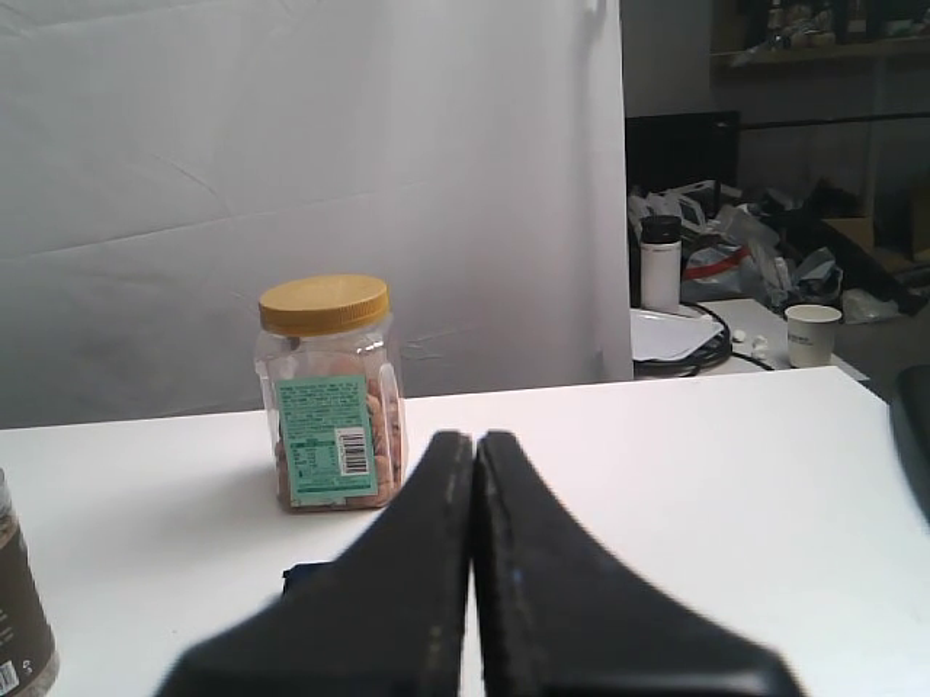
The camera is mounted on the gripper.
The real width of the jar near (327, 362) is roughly 0.104 metres.
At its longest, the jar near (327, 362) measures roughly 0.186 metres.
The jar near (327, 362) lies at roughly 0.518 metres from the camera.
